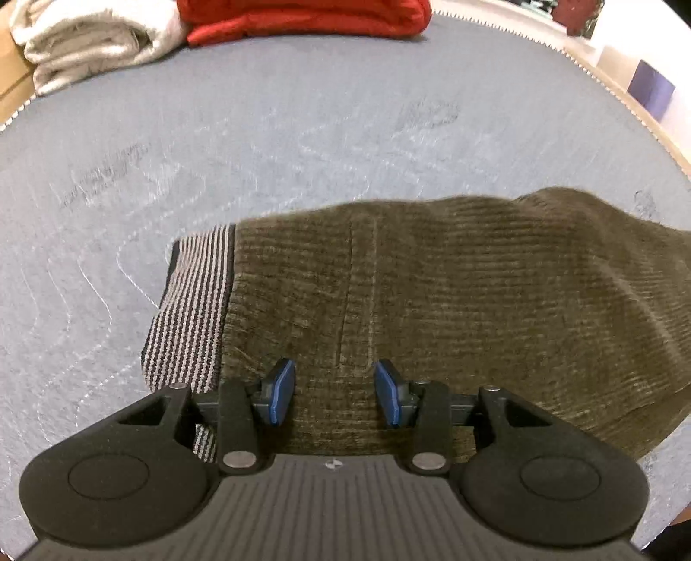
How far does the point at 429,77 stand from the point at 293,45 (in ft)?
0.960

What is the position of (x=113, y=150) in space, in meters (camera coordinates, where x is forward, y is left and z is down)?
(0.315, 0.291, -0.180)

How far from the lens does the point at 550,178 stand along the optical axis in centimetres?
31.2

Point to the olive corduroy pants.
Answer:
[432, 302]

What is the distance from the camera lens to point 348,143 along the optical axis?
1.027 feet

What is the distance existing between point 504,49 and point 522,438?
3.555 feet

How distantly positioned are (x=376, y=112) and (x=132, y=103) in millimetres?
406

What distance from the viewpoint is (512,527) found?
0.037 metres

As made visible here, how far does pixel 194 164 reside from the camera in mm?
290

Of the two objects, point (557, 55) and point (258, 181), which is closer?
point (258, 181)

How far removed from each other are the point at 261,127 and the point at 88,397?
1.046ft

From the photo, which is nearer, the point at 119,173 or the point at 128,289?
the point at 128,289

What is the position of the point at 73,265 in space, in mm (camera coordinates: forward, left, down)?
(221, 243, -21)

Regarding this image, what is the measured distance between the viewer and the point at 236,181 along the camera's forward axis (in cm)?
27.4

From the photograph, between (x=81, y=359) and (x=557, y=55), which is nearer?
(x=81, y=359)

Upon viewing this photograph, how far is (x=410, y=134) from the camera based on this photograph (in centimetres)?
33.0

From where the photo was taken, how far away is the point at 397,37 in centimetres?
58.3

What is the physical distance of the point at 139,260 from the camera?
0.740ft

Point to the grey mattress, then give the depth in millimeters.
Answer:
(302,129), 325 millimeters
